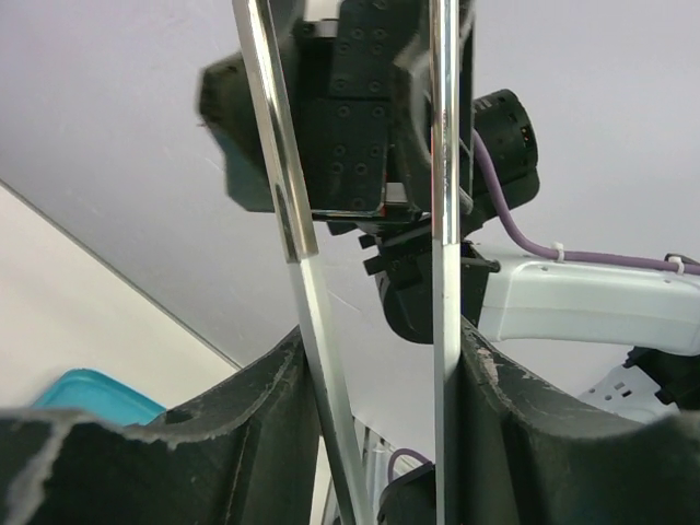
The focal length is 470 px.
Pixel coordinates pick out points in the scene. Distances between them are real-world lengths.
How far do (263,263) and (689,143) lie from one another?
60.4cm

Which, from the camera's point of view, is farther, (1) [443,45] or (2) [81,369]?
(2) [81,369]

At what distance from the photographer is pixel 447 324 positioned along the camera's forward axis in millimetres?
107

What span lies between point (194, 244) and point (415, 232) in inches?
18.67

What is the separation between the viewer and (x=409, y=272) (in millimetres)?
272

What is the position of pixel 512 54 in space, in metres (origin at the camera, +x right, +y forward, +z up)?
(0.207, 0.584, 0.266)

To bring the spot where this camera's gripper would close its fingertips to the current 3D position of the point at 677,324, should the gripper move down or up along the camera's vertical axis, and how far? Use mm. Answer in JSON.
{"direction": "down", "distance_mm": 25}

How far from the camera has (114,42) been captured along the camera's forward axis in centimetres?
63.1

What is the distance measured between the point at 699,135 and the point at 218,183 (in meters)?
0.651

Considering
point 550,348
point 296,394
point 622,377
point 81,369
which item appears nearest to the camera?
point 296,394

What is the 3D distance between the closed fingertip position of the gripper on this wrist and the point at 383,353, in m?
0.561

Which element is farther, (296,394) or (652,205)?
(652,205)

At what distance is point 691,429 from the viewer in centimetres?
3.2

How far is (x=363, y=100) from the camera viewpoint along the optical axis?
7.57 inches

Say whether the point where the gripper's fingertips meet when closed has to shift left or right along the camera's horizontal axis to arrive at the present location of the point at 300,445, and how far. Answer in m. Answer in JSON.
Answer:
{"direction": "left", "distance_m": 0.021}

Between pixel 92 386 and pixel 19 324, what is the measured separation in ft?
0.285

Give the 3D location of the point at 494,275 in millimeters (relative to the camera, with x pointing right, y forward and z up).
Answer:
(95, 302, -8)

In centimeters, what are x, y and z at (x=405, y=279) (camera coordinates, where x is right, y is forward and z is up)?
(3.3, 27.2, -1.0)

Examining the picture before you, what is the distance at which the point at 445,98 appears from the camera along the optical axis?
0.099 metres

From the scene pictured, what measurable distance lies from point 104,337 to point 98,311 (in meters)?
0.039

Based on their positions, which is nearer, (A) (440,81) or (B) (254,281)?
(A) (440,81)

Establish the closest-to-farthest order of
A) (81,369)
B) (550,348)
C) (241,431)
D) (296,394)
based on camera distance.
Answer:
(241,431)
(296,394)
(81,369)
(550,348)

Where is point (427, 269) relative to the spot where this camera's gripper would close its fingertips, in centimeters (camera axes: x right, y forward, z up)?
(3.3, 12.1, 1.5)

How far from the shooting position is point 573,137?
0.601m

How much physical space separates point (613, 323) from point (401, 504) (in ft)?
0.748

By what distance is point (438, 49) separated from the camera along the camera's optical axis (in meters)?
0.097

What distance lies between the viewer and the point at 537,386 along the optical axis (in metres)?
0.086
